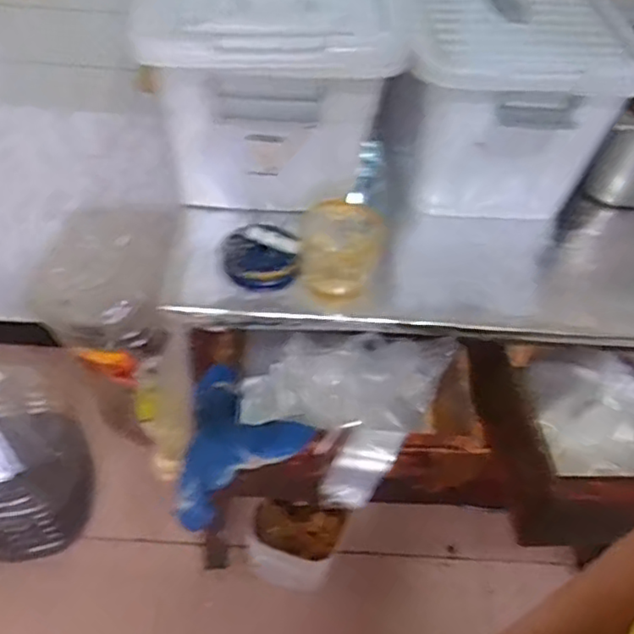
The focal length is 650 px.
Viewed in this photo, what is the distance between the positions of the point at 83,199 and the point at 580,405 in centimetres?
109.8

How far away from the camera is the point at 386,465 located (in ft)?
2.363

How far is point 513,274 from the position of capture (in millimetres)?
872

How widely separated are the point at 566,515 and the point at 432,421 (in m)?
0.202

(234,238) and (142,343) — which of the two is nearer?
(234,238)

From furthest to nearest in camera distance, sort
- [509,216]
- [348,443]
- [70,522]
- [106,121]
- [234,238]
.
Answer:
[70,522] → [106,121] → [509,216] → [234,238] → [348,443]

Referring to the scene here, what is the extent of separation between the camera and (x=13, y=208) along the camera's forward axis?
4.752ft

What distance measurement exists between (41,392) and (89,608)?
1.516 feet

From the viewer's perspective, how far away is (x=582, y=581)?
1.392ft

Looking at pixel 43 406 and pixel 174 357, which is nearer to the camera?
pixel 174 357

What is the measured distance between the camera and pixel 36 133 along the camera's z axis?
50.95 inches

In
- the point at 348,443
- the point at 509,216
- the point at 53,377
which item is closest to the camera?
the point at 348,443

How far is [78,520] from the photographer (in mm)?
1409

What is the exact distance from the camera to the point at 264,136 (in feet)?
2.534

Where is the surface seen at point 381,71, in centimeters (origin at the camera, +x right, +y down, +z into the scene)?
(7.3, -27.8, 72.4)

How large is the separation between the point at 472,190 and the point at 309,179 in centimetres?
22.6

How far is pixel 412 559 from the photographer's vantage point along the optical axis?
1471 millimetres

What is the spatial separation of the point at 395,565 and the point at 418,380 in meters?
0.768

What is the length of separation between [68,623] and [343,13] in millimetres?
1278

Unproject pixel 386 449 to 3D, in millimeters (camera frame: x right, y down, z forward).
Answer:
(77, 146, 721)

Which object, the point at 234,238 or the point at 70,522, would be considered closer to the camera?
the point at 234,238

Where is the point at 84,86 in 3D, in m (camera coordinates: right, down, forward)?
(-0.439, -0.435, 1.206)

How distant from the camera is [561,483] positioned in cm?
71.9
